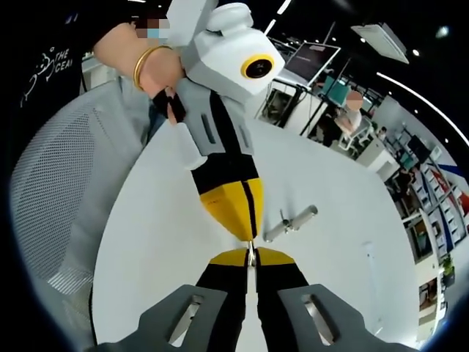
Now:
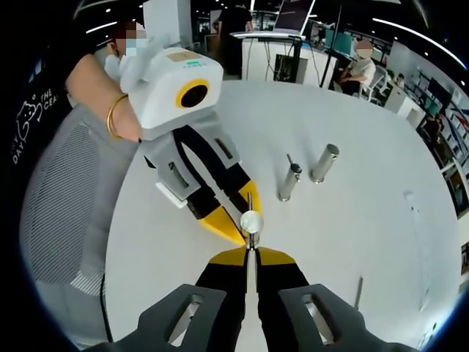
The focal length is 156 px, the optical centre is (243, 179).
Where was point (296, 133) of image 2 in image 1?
[282, 185]
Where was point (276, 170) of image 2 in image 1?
[265, 218]
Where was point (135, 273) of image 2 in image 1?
[132, 289]
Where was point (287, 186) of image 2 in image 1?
[273, 232]
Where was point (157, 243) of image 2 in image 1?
[158, 264]
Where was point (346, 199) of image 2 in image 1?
[314, 246]
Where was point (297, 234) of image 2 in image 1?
hidden
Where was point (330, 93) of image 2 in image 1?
[316, 146]
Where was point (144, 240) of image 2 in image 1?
[144, 259]
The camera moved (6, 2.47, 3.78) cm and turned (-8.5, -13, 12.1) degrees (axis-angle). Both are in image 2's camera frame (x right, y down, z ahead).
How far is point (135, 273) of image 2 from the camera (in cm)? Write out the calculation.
Match in image 1: (132, 289)
Lens distortion: too large to triangulate
Estimated depth ≈ 13.8 cm
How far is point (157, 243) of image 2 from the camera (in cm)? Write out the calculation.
Match in image 1: (158, 264)
Lens distortion: too large to triangulate
Estimated depth ≈ 16.6 cm
